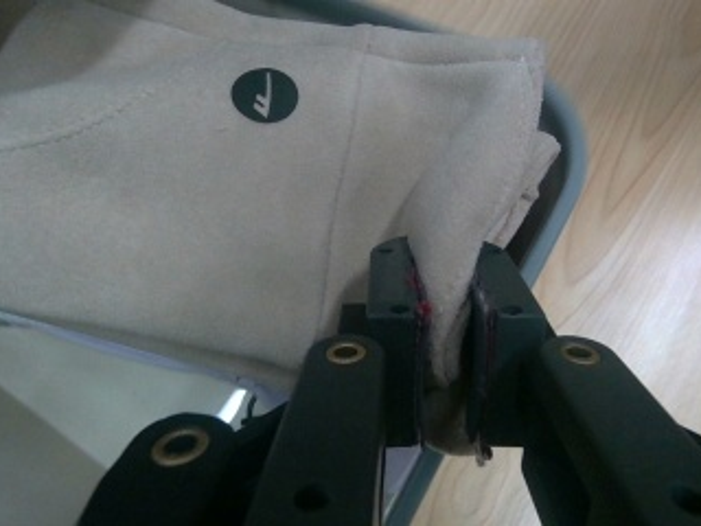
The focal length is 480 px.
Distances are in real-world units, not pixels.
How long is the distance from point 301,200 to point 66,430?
15.4 centimetres

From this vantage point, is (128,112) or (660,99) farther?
(660,99)

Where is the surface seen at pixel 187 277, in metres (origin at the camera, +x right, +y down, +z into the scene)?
(-0.046, 0.004, 0.140)

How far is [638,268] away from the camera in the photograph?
0.199 m

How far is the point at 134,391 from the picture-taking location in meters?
0.212

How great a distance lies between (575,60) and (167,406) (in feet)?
0.861

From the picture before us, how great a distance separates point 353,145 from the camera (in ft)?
0.469

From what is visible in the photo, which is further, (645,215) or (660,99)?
(660,99)

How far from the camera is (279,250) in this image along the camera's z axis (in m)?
0.140

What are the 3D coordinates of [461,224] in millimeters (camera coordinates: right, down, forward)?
(23, -8, 98)

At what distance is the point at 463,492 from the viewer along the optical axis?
17.7 cm

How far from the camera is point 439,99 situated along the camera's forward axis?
0.139m

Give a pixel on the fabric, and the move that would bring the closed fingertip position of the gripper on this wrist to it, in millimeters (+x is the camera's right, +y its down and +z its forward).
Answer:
(452, 235), offset (2, -13, -16)

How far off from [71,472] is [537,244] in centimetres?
20.3

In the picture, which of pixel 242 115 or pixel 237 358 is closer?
pixel 237 358

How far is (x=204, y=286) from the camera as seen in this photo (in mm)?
138

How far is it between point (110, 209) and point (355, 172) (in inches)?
2.92

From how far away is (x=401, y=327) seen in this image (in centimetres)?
7.7

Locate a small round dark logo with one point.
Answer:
[263,95]
